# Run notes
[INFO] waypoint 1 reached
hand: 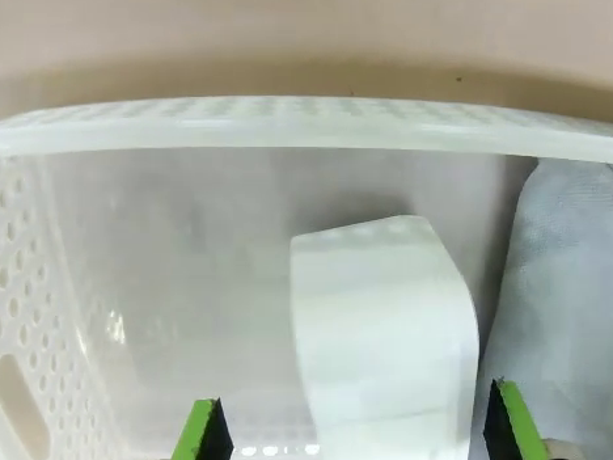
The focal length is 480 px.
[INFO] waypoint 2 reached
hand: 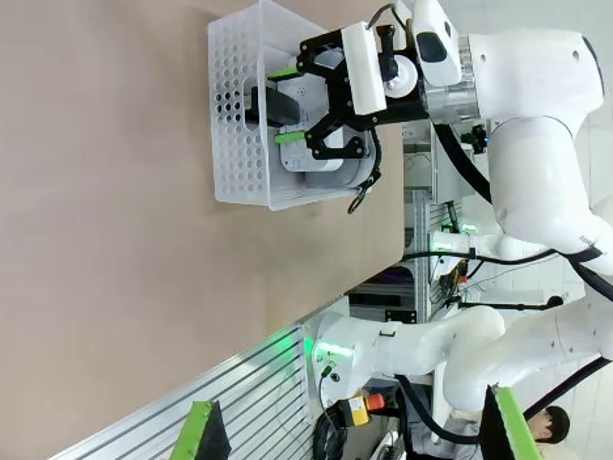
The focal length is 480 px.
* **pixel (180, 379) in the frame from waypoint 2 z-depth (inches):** 18
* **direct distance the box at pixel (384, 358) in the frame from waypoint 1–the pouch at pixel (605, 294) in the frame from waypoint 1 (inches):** 3
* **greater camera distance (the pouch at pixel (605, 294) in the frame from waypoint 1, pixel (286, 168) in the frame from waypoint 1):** pixel (286, 168) in the frame from waypoint 1
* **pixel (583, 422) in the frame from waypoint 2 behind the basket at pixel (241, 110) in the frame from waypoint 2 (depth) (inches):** 104
